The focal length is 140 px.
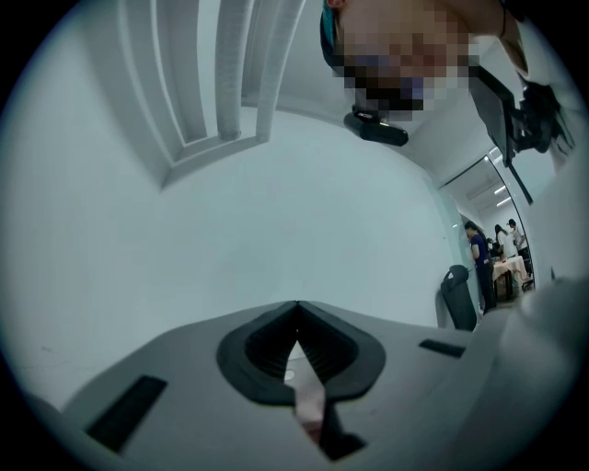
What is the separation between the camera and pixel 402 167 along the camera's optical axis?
1183 millimetres

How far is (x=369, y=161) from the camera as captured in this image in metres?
0.991

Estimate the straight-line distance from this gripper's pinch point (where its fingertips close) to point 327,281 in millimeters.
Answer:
494

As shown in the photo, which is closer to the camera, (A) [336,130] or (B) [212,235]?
(B) [212,235]

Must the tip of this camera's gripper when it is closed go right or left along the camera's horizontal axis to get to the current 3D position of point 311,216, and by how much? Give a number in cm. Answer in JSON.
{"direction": "right", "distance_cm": 6.7}

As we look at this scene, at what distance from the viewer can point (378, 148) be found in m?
1.167

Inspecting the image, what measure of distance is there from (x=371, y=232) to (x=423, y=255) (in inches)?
21.96

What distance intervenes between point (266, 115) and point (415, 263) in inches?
50.56

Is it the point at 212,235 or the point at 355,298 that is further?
the point at 355,298

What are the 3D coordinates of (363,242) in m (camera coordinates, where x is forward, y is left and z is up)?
(0.682, -0.357, -0.041)

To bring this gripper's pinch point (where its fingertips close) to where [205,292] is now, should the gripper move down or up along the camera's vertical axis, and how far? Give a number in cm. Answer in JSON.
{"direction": "down", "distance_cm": 16.0}

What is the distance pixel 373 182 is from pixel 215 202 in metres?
0.999

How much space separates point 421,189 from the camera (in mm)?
1155

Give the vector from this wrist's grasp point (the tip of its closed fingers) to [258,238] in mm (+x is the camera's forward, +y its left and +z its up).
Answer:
(439, 160, 37)

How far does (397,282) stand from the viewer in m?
0.660

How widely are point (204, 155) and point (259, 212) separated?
0.490 m

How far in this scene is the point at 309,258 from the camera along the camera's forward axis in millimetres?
579

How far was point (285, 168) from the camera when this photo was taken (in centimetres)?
71.4

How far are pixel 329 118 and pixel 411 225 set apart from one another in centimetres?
167.6

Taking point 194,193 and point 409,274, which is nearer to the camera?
point 194,193

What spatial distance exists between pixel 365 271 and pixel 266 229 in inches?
20.25

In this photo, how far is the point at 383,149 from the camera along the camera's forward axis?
47.30 inches

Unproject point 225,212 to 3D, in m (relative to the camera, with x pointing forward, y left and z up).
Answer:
(0.549, 0.301, 0.092)

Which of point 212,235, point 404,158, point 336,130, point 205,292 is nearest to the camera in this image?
point 205,292

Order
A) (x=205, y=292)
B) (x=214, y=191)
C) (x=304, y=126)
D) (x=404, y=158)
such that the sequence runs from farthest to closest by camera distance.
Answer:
(x=404, y=158) → (x=304, y=126) → (x=214, y=191) → (x=205, y=292)

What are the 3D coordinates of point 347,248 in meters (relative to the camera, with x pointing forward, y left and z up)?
(0.643, -0.249, -0.069)

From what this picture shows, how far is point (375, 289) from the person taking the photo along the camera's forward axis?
2.012ft
